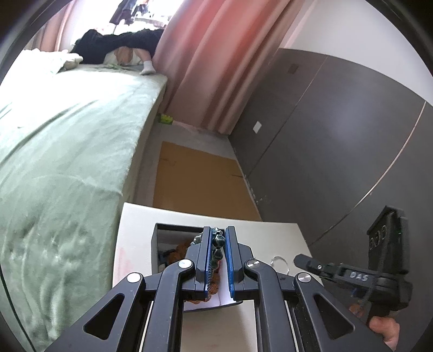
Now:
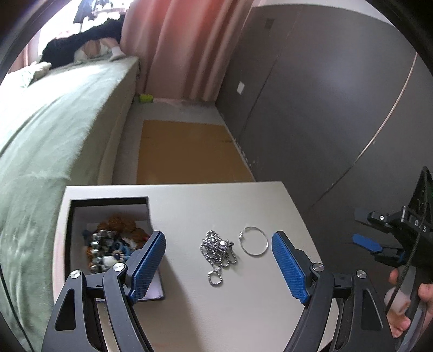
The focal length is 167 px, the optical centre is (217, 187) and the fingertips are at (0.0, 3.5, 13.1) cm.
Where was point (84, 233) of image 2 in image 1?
[157, 254]
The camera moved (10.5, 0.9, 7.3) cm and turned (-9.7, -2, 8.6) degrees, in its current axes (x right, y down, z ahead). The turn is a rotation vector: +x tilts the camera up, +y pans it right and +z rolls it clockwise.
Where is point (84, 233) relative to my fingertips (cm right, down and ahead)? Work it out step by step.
Same point in image 1: (157, 254)
Lens distortion: too large to triangulate
Estimated depth ≈ 15.8 cm
Right of the camera ≈ -17.2 cm
Down from the camera ≈ 5.9 cm
From the fingertips = (right, down, depth) - fingertips = (-17.2, 5.9, 15.8) - (0.0, 3.5, 13.1) = (-17.2, 2.4, 2.7) cm
Would closing now pinch that exact spot? no
